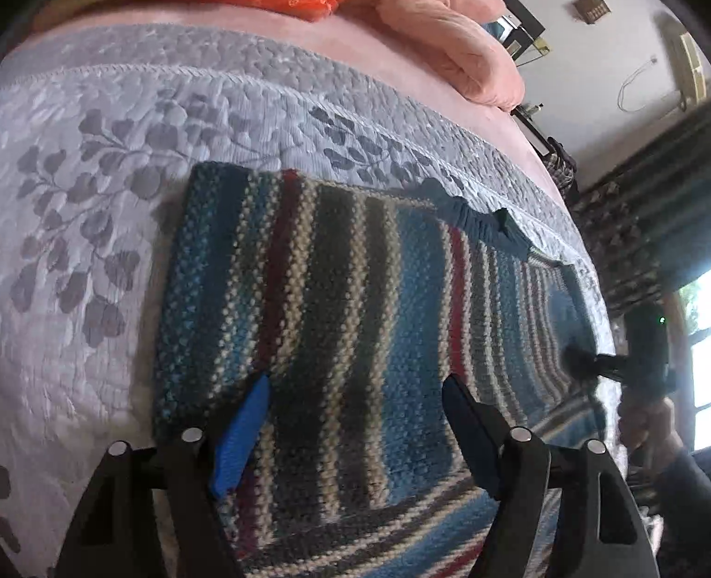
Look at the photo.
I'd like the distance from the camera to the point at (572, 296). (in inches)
~12.2 inches
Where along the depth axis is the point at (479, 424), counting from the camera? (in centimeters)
~7.9 centimeters
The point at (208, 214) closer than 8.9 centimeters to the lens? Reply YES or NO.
NO
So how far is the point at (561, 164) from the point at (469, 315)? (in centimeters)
~221.2 centimeters
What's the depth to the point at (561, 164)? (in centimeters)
~155.9 centimeters
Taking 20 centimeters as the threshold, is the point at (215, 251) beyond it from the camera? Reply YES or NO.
NO
